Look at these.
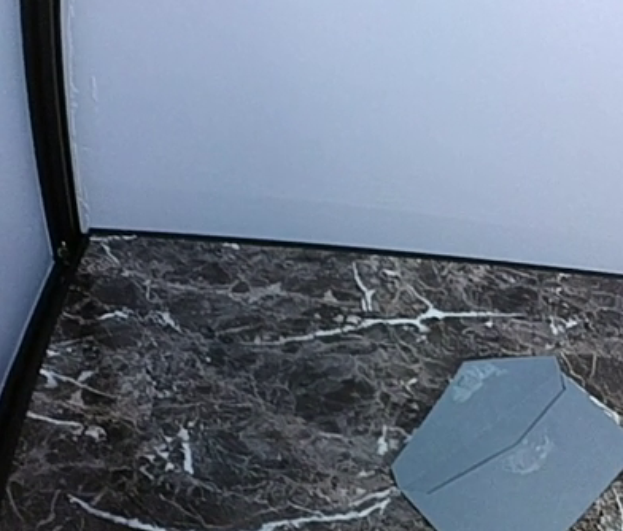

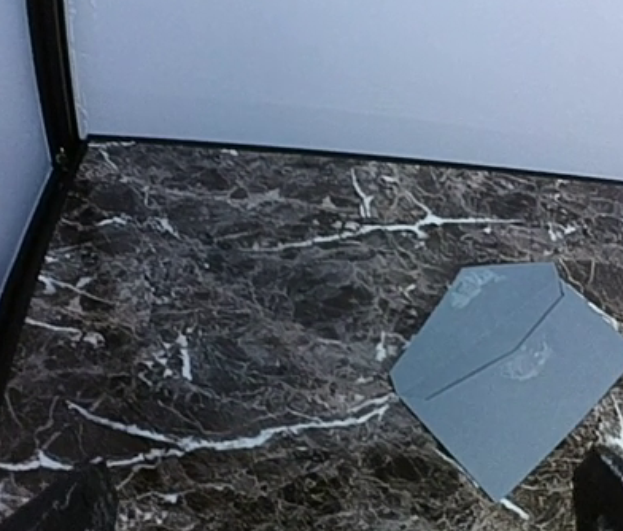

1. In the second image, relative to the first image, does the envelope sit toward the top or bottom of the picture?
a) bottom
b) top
b)
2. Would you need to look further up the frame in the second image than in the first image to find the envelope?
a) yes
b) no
a)
